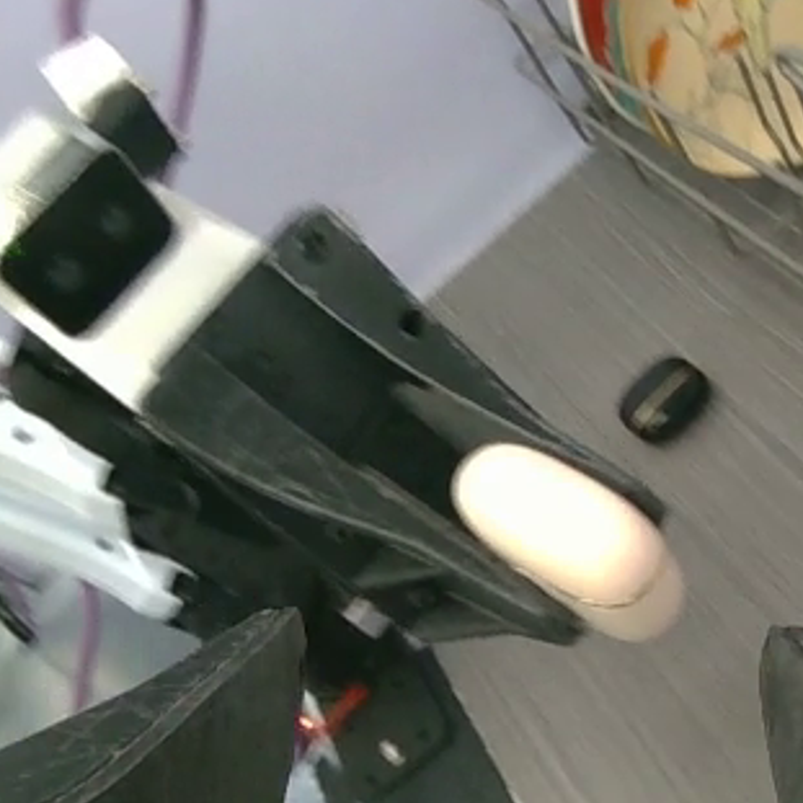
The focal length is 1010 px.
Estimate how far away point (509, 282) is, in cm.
73.5
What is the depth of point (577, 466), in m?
0.234
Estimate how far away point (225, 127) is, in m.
0.696
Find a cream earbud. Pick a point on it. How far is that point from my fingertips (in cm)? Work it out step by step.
Where the fingertips would meet: pixel (527, 645), depth: about 14.9 cm
Cream earbud: pixel (551, 522), depth: about 21.0 cm
Forward = object depth - fingertip depth = 21.0 - 14.9 = 6.1 cm
Right of the fingertips: about 0.4 cm
Down from the fingertips: about -1.8 cm
Distance = sqrt(forward^2 + right^2 + down^2) = sqrt(6.1^2 + 0.4^2 + (-1.8)^2) = 6.4 cm
